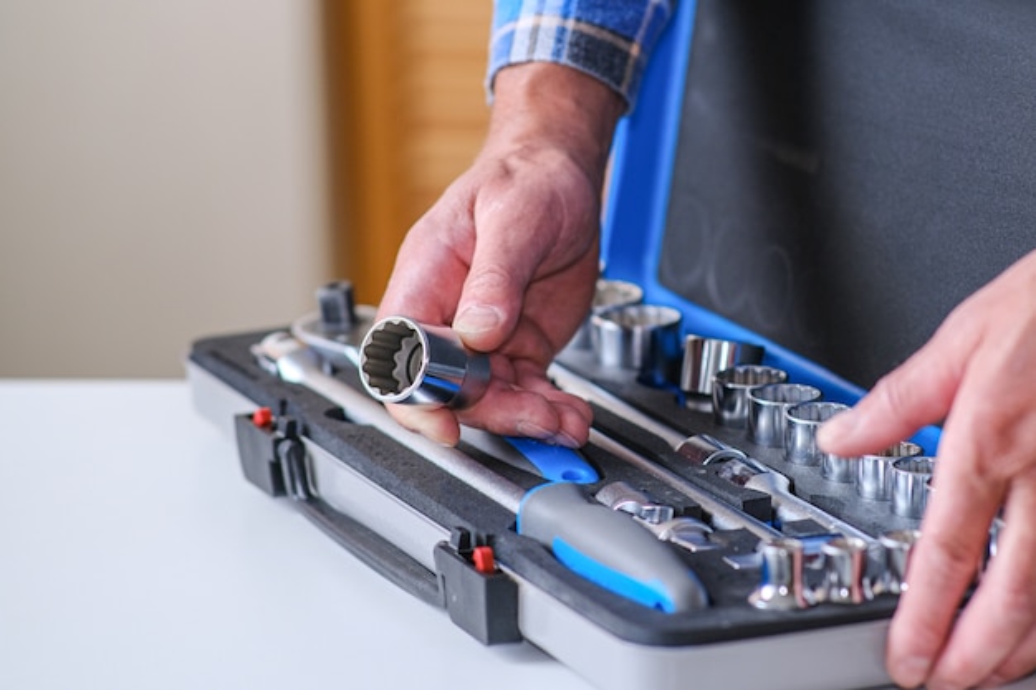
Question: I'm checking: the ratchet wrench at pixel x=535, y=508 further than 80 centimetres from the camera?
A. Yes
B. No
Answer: A

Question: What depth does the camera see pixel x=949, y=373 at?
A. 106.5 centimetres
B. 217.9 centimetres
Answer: A

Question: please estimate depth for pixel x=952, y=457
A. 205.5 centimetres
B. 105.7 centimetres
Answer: B

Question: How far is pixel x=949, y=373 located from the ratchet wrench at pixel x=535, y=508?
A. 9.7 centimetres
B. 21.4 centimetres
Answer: B

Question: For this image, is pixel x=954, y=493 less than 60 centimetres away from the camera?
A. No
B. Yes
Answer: A

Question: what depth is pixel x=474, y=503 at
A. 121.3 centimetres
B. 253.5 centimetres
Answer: A

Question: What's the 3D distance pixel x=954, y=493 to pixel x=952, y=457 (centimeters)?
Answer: 1.6 centimetres.

